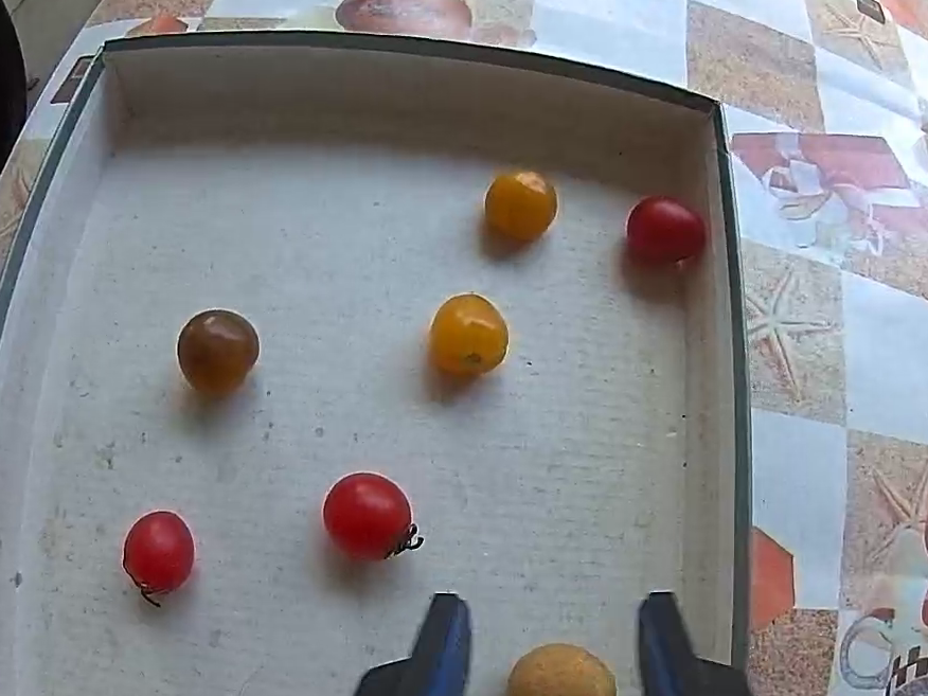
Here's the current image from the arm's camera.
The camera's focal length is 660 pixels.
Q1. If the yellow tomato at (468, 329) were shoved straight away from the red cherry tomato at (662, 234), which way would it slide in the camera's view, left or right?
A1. left

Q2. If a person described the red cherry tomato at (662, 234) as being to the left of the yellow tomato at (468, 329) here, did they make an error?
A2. yes

